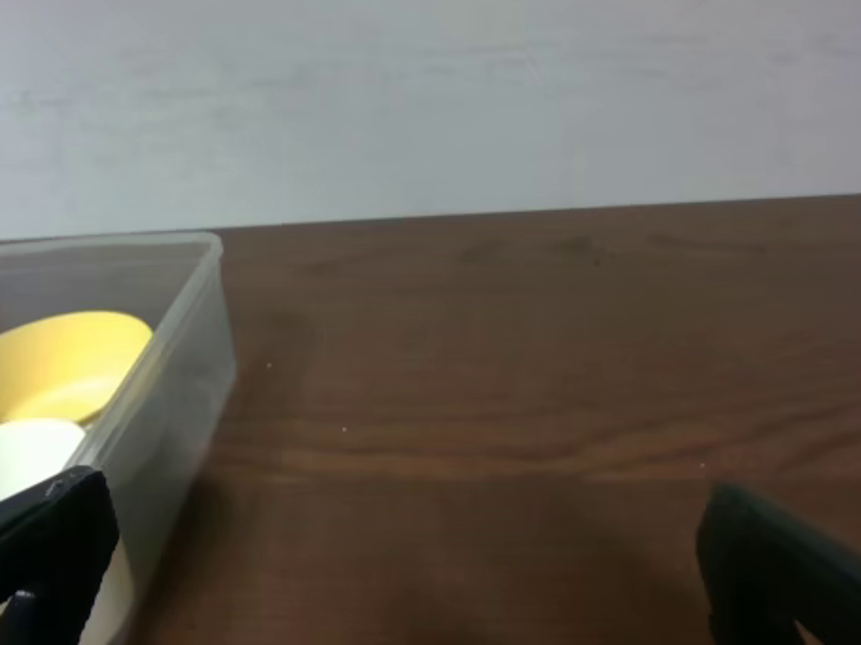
Q: How far away along the pointing direction is the yellow bowl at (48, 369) from the gripper fingertips? Tell me briefly.
A: Looks like 9.3 inches.
Q: Left or right: where is the yellow bowl relative to the jaws? Tell me briefly.
A: Left, judging by the image.
